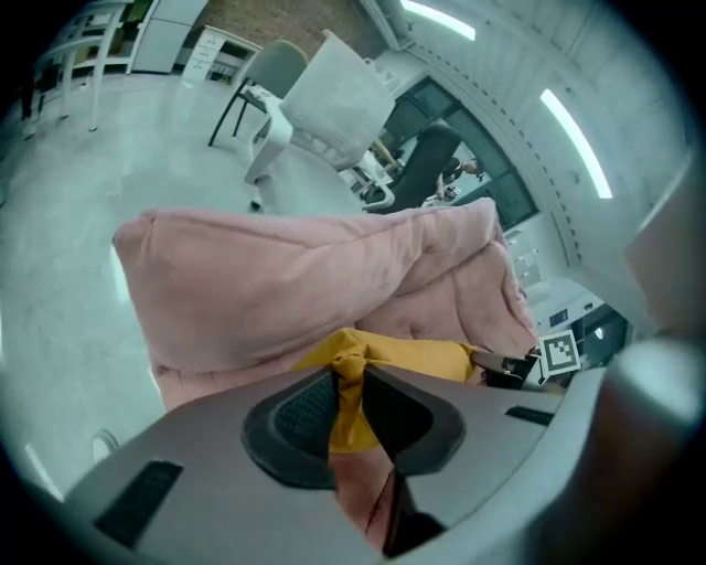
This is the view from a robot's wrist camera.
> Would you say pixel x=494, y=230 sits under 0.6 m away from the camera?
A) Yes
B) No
A) Yes
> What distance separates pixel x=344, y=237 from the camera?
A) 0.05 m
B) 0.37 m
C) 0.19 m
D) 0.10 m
C) 0.19 m
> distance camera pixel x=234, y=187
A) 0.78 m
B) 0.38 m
A) 0.78 m
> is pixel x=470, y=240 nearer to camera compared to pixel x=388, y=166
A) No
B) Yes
B) Yes
